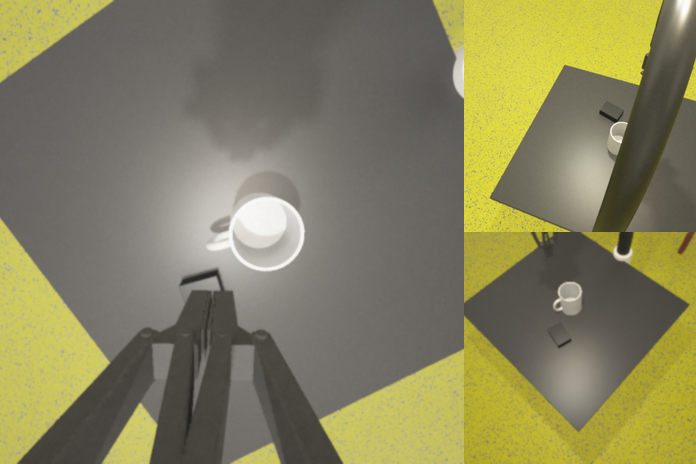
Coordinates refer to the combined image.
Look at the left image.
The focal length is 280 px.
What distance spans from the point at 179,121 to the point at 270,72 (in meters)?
0.150

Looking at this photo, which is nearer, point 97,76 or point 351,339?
point 97,76

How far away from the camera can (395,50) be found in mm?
402

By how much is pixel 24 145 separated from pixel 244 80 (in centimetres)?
34.5

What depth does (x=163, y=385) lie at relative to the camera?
0.508 m

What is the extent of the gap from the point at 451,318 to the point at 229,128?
486 mm

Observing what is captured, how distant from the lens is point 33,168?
1.434 feet

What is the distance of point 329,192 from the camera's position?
44.1 cm

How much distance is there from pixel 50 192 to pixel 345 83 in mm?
476

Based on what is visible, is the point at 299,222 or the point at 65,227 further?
the point at 65,227

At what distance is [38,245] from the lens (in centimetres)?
46.0

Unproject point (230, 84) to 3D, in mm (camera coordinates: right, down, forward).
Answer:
(-2, -214, 412)

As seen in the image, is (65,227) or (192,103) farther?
(65,227)

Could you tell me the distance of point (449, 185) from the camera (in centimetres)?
43.7

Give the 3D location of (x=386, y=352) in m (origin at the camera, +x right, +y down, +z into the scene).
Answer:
(0.269, 0.210, 0.492)

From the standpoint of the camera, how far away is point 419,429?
1288 millimetres

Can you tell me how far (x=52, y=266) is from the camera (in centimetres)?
46.7

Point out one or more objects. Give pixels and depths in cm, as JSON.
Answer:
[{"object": "mug", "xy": [262, 232], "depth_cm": 44.9}]
